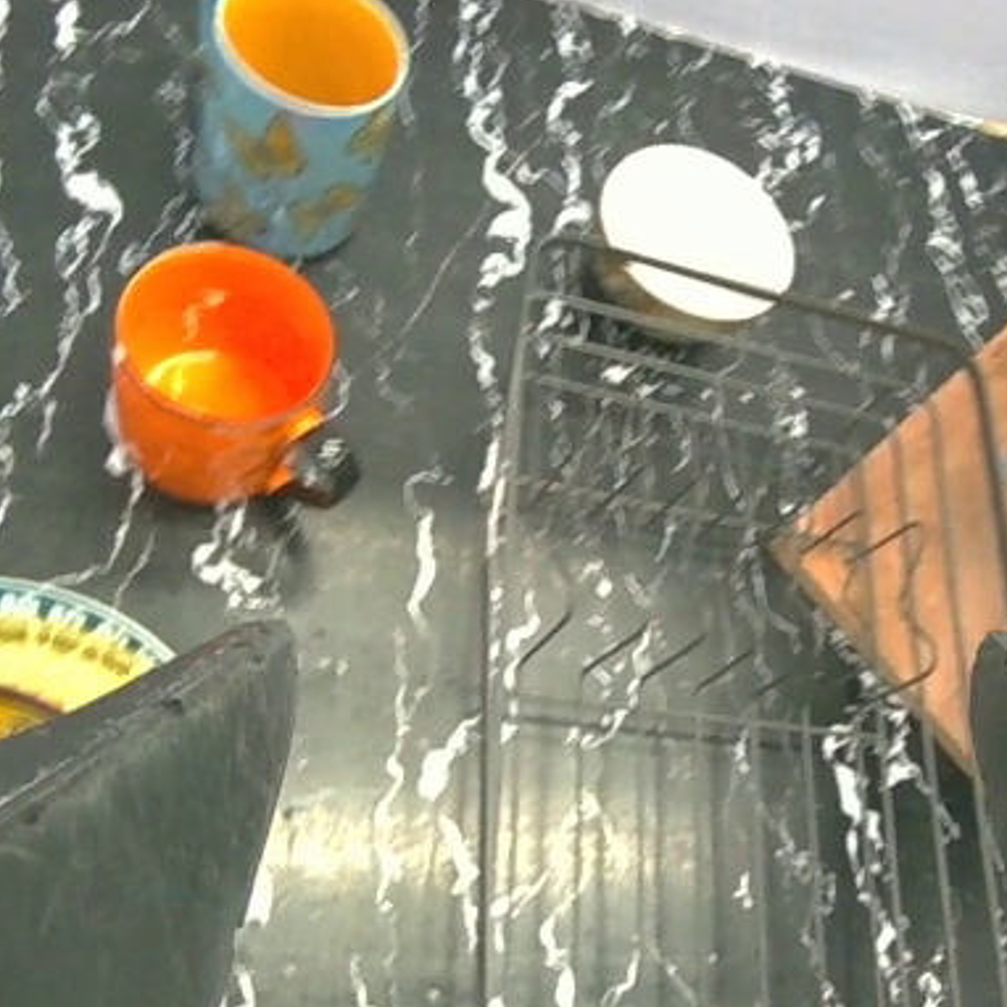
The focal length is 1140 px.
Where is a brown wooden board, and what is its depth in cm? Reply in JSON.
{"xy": [894, 570], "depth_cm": 65.4}
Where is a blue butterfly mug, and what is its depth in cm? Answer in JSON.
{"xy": [307, 46], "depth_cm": 54.3}
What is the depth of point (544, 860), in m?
0.52
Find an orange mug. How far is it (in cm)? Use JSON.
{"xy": [228, 438], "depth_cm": 46.1}
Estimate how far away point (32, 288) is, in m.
0.53
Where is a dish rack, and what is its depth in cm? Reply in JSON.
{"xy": [755, 968], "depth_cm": 53.5}
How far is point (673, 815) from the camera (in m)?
0.55
